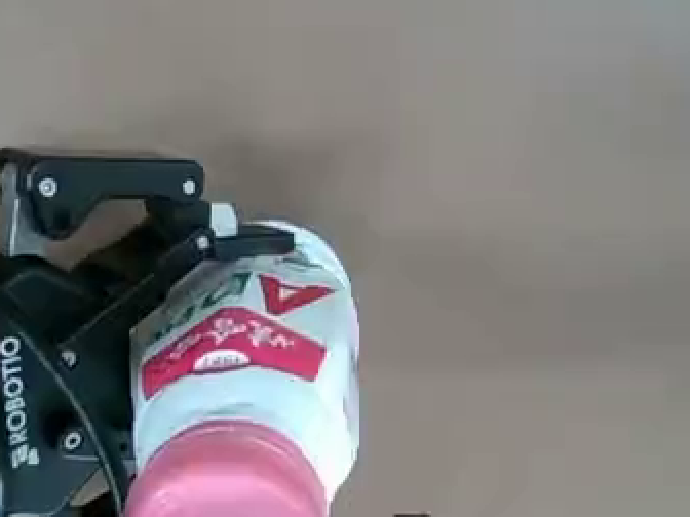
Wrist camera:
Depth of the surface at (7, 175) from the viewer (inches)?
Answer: Looks like 8.4 inches.
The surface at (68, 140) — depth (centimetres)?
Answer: Roughly 32.4 centimetres.
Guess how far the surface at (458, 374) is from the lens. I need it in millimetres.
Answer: 353 millimetres.
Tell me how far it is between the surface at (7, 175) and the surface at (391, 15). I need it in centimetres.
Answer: Straight line: 17.2 centimetres.
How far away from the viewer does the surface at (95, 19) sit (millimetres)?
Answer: It's roughly 315 millimetres from the lens.
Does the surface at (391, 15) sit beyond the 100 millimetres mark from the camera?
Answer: Yes
